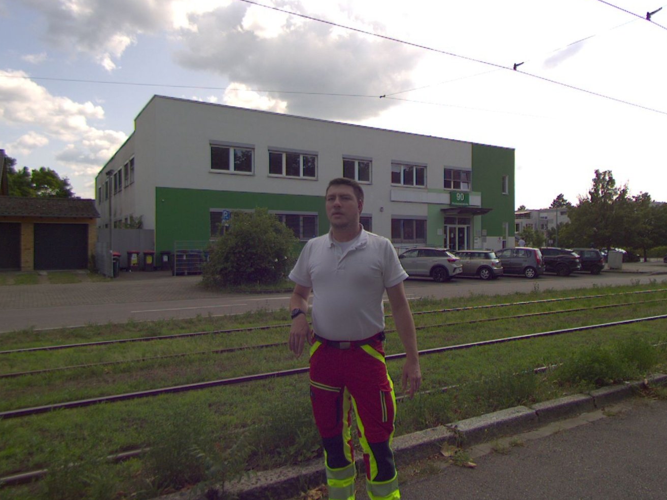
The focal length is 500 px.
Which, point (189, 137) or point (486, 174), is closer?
point (189, 137)

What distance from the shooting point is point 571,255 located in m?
27.0

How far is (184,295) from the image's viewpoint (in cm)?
1556

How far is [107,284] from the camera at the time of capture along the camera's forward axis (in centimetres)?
1886

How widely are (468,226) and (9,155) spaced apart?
37.9 m

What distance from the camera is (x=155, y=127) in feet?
89.6

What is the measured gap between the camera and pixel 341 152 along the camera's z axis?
3348cm

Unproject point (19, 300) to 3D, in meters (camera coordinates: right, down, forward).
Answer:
(-8.73, 1.35, 14.13)

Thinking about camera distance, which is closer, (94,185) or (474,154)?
(474,154)

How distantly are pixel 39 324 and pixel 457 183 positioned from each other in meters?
34.0

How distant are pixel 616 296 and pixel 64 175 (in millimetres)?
42483

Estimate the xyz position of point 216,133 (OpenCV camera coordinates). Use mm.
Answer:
(-6782, -6527, 29076)

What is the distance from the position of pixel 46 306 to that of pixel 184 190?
1601 centimetres

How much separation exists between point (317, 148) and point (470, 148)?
14.2 meters

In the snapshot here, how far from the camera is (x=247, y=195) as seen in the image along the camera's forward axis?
30108 millimetres

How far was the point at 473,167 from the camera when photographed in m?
39.9

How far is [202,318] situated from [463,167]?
1329 inches

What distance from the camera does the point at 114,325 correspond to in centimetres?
862

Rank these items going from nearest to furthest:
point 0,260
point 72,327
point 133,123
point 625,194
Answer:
point 72,327, point 0,260, point 133,123, point 625,194

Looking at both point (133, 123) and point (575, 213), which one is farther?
point (575, 213)

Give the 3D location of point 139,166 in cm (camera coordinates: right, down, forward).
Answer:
(-1179, -493, 3053)

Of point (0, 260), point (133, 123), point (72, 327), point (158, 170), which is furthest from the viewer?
point (133, 123)

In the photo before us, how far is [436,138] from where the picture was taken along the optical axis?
37825 mm
